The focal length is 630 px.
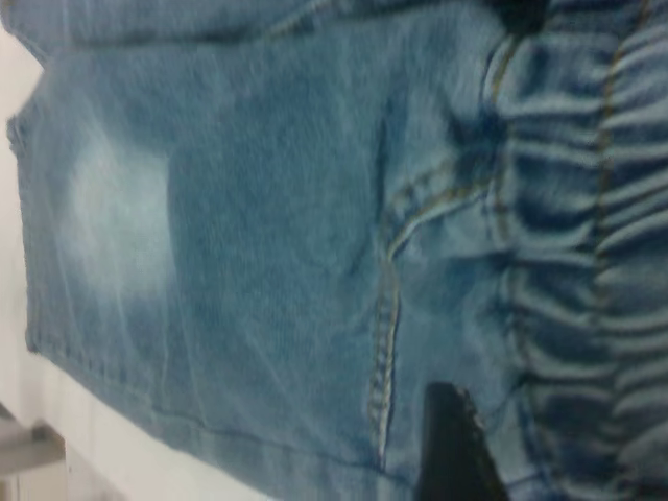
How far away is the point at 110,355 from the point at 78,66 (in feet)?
0.542

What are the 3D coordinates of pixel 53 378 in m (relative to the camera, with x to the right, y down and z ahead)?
(-0.198, 0.088, 0.462)

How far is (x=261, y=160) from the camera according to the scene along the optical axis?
245 millimetres

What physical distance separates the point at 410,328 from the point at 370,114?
69 millimetres

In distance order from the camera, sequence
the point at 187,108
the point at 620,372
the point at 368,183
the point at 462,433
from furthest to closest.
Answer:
the point at 187,108 → the point at 368,183 → the point at 620,372 → the point at 462,433

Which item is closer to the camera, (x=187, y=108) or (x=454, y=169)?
(x=454, y=169)

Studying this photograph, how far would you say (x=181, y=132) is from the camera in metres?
0.284

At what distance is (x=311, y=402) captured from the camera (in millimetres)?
240

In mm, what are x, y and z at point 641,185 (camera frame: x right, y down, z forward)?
(69, -16, 142)

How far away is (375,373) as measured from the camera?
213mm

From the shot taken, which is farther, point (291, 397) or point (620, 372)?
point (291, 397)

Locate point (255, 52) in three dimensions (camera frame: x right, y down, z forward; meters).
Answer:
(-0.027, -0.076, 0.238)

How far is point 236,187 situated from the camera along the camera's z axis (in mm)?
259

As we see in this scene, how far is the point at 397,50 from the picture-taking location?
191mm

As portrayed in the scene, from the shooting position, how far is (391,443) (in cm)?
20.8

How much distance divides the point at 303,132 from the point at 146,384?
18.3 centimetres

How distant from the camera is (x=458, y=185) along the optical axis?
0.174 m

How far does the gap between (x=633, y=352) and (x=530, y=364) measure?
0.026 m

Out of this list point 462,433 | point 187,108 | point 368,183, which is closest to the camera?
point 462,433

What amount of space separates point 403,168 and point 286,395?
0.351ft

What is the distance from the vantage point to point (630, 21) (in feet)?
0.458

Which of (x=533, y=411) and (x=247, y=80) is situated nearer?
(x=533, y=411)

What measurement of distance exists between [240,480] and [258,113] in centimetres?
16.1
